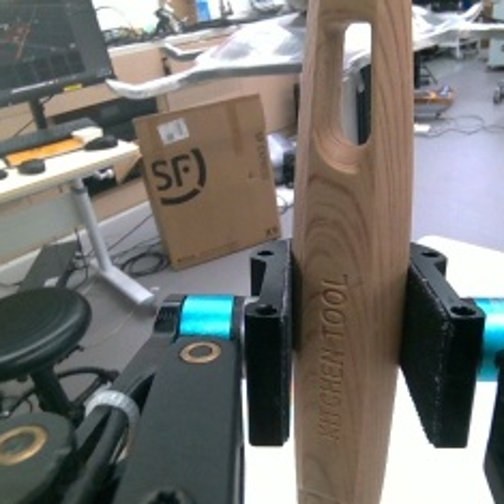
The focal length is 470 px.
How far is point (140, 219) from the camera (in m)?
2.508
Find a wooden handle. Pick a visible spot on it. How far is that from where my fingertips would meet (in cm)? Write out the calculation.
Where the fingertips would meet: at (338, 288), depth ≈ 11.4 cm
Wooden handle: at (352, 176), depth ≈ 8.3 cm
Ahead = object depth − fingertip depth = 8.3 − 11.4 = -3.1 cm
Right of the fingertips ≈ 0.0 cm
Down from the fingertips ≈ -2.2 cm
Straight-line distance = √(ahead² + right² + down²) = √((-3.1)² + 0.0² + (-2.2)²) = 3.8 cm
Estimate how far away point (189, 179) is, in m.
1.875
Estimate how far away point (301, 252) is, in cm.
9.1
